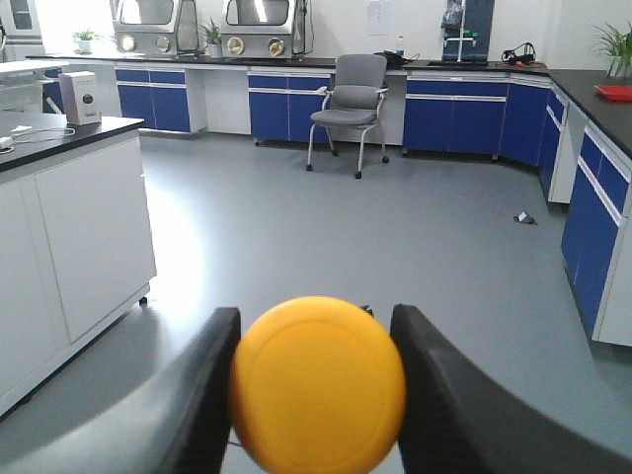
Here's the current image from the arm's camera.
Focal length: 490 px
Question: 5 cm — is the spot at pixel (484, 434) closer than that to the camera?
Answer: Nope

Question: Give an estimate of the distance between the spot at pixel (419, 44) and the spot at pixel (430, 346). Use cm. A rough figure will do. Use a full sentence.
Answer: Measured point to point, the spot at pixel (419, 44) and the spot at pixel (430, 346) are 491 cm apart.

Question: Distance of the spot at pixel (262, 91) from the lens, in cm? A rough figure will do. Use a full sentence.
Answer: In this image, the depth of the spot at pixel (262, 91) is roughly 448 cm.

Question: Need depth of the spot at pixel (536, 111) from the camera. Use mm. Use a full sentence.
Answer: The camera is separated from the spot at pixel (536, 111) by 3670 mm.

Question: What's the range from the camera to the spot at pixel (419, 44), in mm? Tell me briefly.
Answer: The spot at pixel (419, 44) sits 4611 mm from the camera.

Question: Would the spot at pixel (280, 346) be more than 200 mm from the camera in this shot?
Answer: Nope

